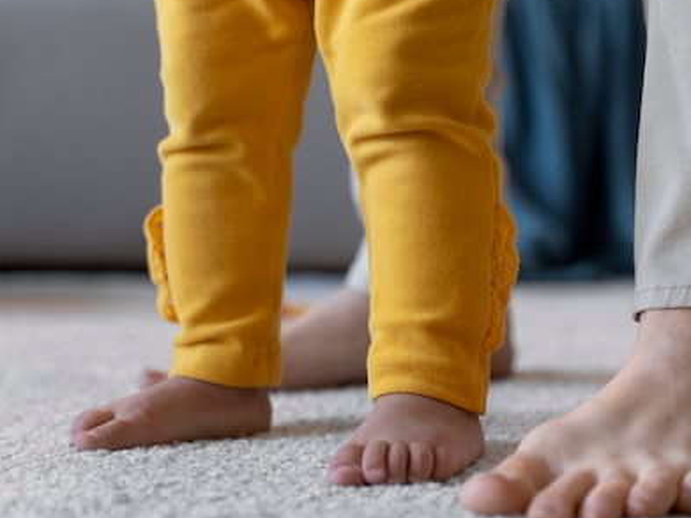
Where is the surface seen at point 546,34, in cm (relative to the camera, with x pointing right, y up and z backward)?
(31, 35, -219)

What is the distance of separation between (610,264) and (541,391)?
1162 mm

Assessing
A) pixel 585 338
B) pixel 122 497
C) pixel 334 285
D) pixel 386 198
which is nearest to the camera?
pixel 122 497

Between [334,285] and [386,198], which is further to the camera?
[334,285]

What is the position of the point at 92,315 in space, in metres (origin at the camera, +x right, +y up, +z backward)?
(-0.30, -0.07, -1.67)

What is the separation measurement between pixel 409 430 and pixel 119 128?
146cm

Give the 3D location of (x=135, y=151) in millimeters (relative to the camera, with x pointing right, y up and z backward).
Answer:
(-311, 159, -2112)

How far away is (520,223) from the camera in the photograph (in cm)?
213

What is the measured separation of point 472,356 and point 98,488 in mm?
221

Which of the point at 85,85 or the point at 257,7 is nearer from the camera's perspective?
the point at 257,7

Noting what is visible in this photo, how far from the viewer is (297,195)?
210 cm

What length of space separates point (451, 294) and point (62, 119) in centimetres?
144

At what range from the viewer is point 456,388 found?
0.76 meters

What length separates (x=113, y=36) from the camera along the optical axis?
210 cm

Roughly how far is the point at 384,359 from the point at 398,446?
0.07 m

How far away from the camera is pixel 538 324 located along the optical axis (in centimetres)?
159

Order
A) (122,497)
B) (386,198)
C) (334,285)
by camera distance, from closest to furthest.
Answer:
(122,497) → (386,198) → (334,285)

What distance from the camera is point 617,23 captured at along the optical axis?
222 cm

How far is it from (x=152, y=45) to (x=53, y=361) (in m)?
0.93

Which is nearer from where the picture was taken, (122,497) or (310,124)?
(122,497)

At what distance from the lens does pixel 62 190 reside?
2119mm

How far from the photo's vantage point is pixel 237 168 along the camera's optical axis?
0.84 m

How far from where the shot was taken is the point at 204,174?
0.84 metres
